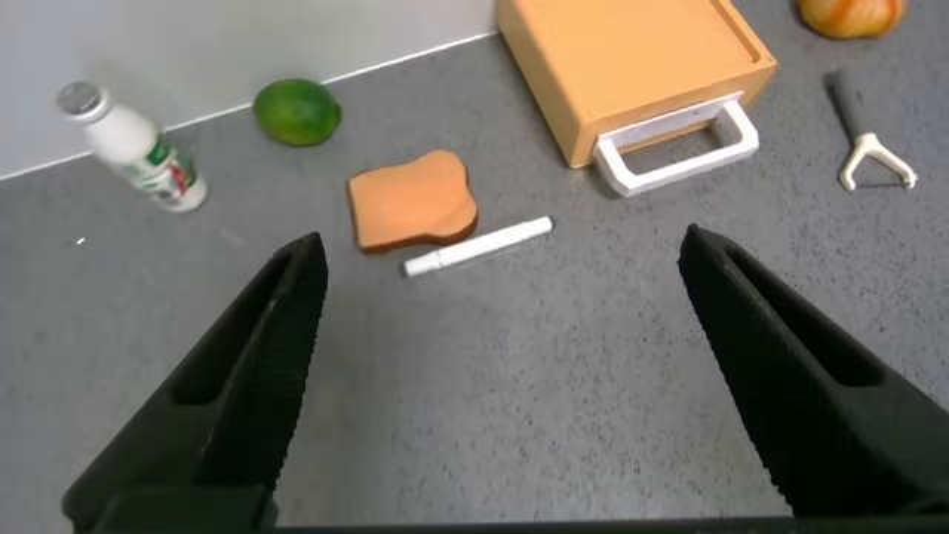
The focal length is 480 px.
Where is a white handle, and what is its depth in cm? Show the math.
Location: (722, 110)
Edge pixels: (602, 169), (750, 120)
Apparent size = √((750 − 602)² + (169 − 120)²) = 156 px
True size ≈ 14.7 cm
Distance from the camera = focal length × true size / apparent size = 480 × 14.7 / 156 = 45.2 cm
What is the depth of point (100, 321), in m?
0.447
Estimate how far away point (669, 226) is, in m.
0.458
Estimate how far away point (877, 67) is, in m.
0.513
